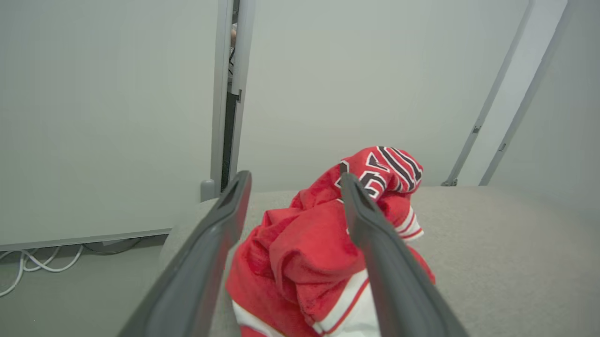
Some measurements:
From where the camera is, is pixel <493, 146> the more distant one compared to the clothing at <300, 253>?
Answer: Yes
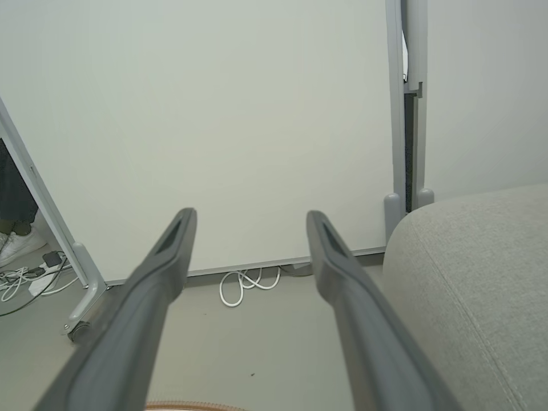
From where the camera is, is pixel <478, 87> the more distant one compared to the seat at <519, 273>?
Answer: Yes
